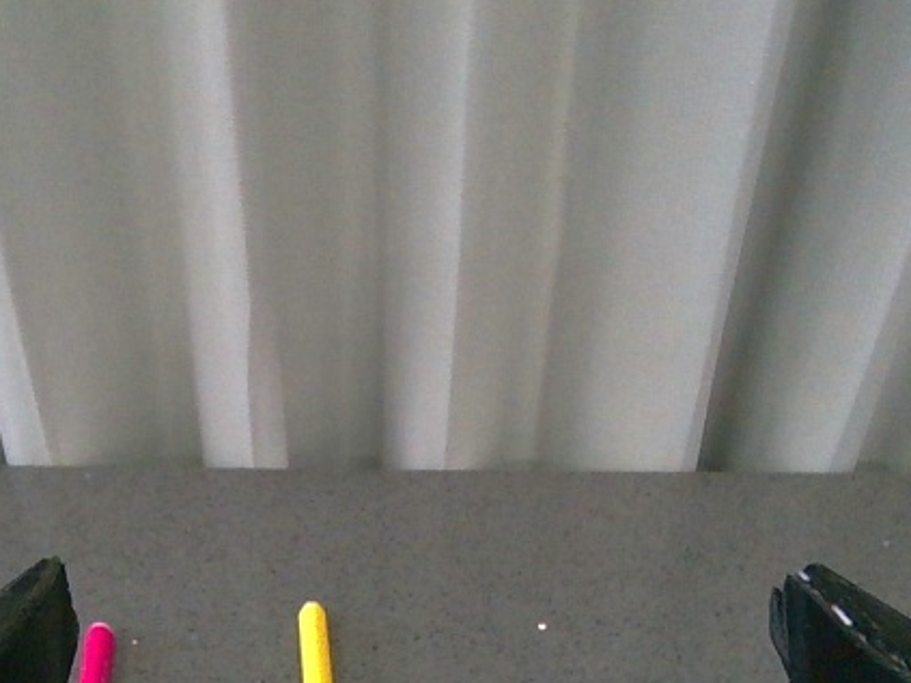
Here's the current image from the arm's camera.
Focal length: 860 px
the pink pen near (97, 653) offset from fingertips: Left by 14.3 centimeters, then down by 29.0 centimeters, then forward by 26.1 centimeters.
